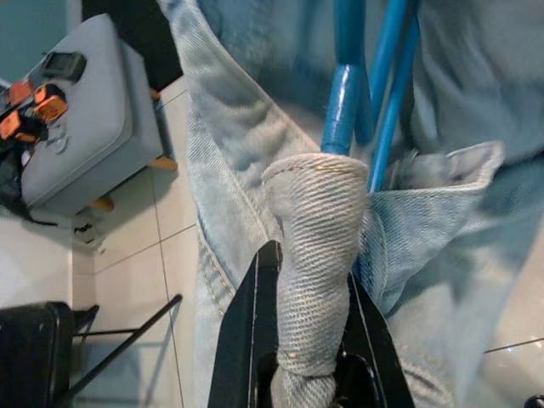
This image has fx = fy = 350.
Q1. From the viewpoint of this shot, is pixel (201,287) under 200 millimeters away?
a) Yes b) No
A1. a) Yes

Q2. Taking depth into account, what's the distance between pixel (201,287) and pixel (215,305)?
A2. 9 millimeters

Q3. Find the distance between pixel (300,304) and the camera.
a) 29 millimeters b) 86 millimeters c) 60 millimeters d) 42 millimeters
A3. c) 60 millimeters

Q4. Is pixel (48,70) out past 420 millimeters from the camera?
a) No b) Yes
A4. b) Yes

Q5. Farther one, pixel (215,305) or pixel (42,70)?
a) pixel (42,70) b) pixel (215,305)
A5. a) pixel (42,70)

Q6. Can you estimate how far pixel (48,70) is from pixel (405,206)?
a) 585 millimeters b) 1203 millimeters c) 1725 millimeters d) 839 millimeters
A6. b) 1203 millimeters

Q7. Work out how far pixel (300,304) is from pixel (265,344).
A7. 11 millimeters

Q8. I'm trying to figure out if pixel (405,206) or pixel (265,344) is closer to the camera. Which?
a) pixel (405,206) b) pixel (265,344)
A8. b) pixel (265,344)

